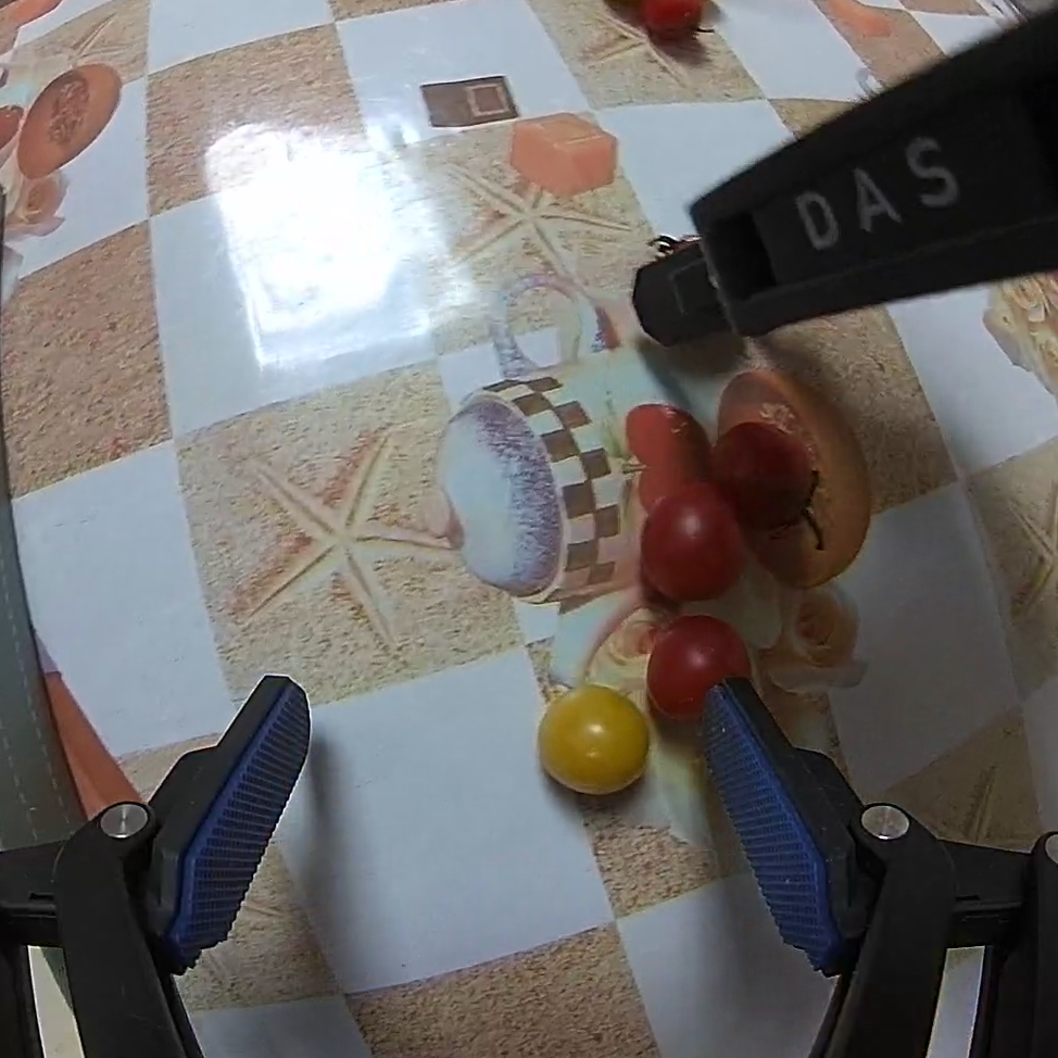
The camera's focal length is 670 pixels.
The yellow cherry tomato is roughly 2.2 cm across.
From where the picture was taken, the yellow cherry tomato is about 11.8 cm away.
